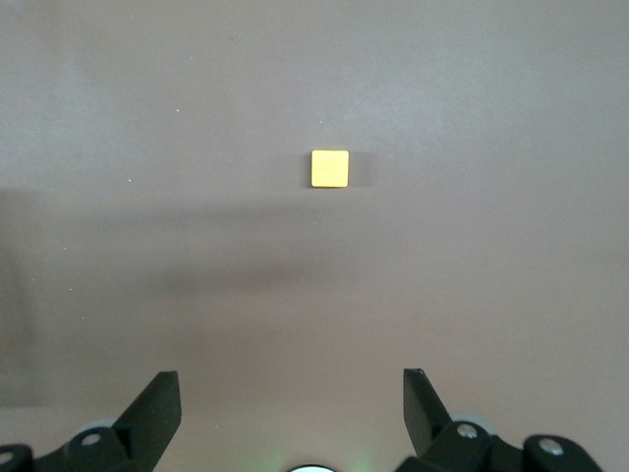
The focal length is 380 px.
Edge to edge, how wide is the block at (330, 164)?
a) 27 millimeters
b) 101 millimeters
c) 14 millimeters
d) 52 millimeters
d
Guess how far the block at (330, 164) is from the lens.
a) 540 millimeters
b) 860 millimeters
a
